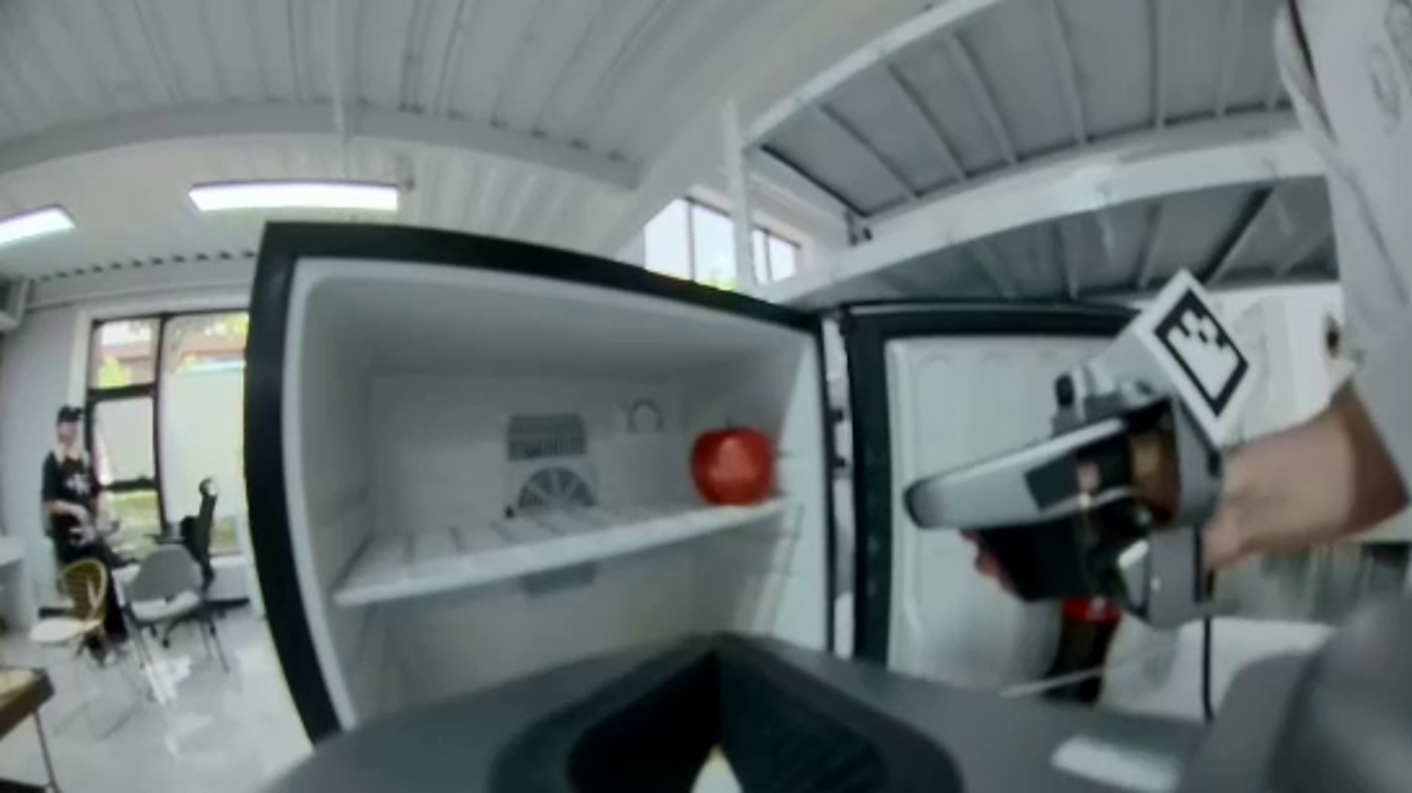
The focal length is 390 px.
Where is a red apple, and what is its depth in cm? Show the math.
Position in the image: (734, 465)
Opposite edges: (690, 466), (775, 466)
Size in pixels = 775 - 690 = 85 px
Actual size ≈ 7.4 cm
Distance from the camera = focal length * actual size / size in pixels = 390 * 7.4 / 85 = 34.0 cm
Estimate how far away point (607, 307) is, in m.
0.23
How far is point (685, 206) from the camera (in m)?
4.38
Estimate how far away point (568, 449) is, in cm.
41.1
